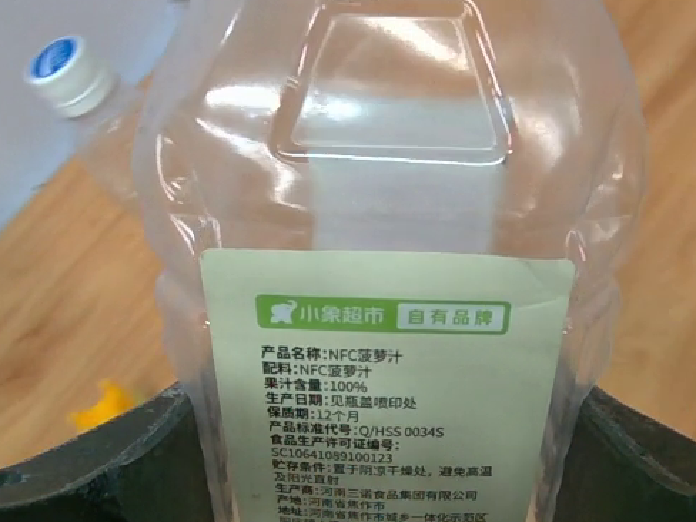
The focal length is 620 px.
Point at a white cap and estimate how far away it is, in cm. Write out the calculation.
Pixel: (70, 76)
Endpoints: (43, 49), (98, 105)
Size in the image = √((98 − 43)² + (105 − 49)²) = 78 px
Actual size ≈ 3.3 cm
Distance = focal length × actual size / size in the image = 620 × 3.3 / 78 = 26.2 cm
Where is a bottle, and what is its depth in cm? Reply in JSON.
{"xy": [390, 143], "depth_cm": 8.0}
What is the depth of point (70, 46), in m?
0.273
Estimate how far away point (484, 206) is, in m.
0.081
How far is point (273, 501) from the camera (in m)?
0.102
